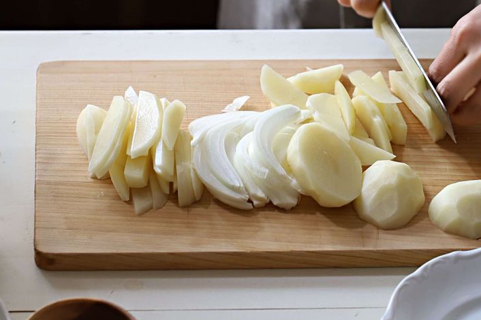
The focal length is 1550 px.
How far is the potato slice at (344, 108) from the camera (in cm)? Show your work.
Edges: (337, 80), (354, 131)
Physical size: about 4.4 cm
Apparent size = sqrt((354 - 337)^2 + (131 - 80)^2) = 54 px
Depth = focal length * physical size / apparent size = 1550 * 4.4 / 54 = 126.3 cm
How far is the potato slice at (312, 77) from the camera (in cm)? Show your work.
Edges: (288, 80), (343, 69)
Physical size: about 4.8 cm
Apparent size = sqrt((343 - 288)^2 + (80 - 69)^2) = 56 px
Depth = focal length * physical size / apparent size = 1550 * 4.8 / 56 = 132.9 cm
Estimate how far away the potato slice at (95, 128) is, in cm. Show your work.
Edges: (89, 104), (90, 159)
Physical size: about 4.3 cm
Apparent size = sqrt((90 - 89)^2 + (159 - 104)^2) = 55 px
Depth = focal length * physical size / apparent size = 1550 * 4.3 / 55 = 121.2 cm
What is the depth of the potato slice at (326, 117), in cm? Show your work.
Edges: (327, 93), (344, 139)
Physical size: about 4.0 cm
Apparent size = sqrt((344 - 327)^2 + (139 - 93)^2) = 49 px
Depth = focal length * physical size / apparent size = 1550 * 4.0 / 49 = 126.5 cm
